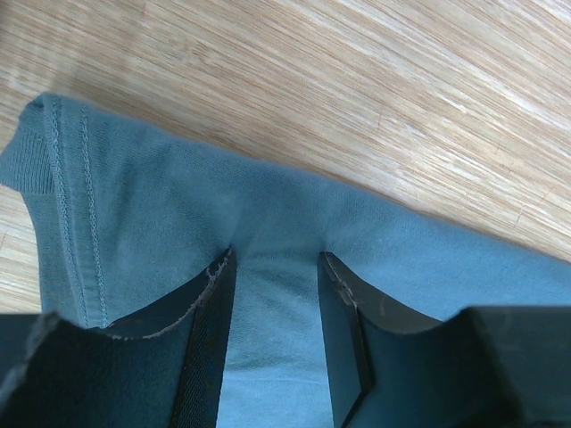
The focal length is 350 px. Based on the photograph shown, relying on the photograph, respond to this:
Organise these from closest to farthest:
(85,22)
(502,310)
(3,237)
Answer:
1. (502,310)
2. (85,22)
3. (3,237)

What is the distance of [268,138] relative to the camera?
0.139 meters

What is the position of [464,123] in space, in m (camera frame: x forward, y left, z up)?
(0.145, -0.074, 0.039)

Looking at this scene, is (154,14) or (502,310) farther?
(154,14)

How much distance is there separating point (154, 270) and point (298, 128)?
84 millimetres

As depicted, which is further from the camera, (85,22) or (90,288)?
(90,288)

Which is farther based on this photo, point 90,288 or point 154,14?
point 90,288

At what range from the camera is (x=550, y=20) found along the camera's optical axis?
135mm

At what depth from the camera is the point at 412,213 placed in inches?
6.06

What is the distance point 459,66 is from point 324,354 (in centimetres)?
14.3

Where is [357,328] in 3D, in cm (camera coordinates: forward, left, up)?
(7.7, -1.6, -2.5)

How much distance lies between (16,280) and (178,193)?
0.272ft

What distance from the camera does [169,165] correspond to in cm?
13.0

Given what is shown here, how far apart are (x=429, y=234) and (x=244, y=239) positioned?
0.271ft

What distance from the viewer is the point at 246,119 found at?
0.136 metres

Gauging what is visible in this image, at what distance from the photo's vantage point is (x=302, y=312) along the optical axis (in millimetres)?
165

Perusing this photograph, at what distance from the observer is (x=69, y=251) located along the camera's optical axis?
13.8 centimetres

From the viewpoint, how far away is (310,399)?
0.184 metres

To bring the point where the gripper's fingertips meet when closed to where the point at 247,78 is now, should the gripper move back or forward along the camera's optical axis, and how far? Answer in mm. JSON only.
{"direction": "back", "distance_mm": 19}

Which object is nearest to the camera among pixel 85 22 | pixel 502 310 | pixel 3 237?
pixel 502 310

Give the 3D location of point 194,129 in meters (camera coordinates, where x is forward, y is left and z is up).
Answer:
(0.135, 0.036, 0.033)

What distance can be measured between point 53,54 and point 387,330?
14.0 cm

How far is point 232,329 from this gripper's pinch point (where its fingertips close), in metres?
0.043

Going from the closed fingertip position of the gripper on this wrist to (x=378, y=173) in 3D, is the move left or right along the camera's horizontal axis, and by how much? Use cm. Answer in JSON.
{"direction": "right", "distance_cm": 4.2}

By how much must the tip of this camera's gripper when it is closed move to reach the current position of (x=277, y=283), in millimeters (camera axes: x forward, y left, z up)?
(8, 1, -12)

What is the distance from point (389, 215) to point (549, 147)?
0.077m

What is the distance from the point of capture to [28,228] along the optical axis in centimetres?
14.1
